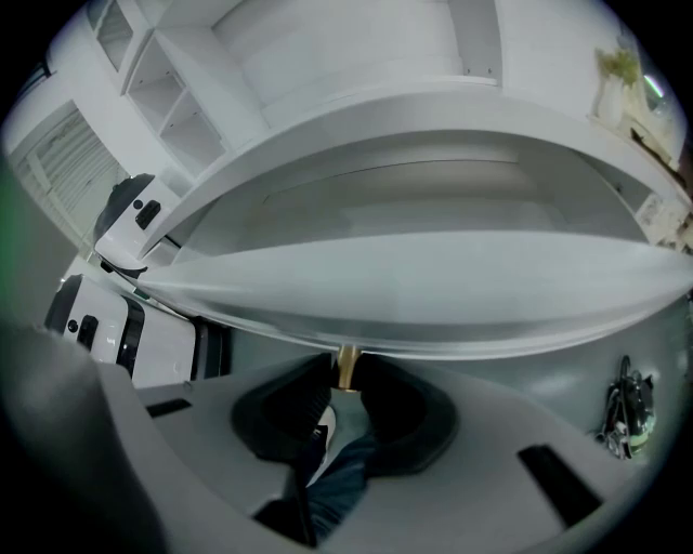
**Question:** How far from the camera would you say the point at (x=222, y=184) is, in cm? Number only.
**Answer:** 8.4

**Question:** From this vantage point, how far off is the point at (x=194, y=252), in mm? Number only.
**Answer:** 206

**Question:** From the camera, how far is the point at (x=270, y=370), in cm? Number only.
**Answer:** 6.8

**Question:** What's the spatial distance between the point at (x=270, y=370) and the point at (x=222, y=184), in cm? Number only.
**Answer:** 11.6

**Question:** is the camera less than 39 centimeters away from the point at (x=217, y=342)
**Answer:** no

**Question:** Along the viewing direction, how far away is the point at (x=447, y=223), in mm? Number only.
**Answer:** 140

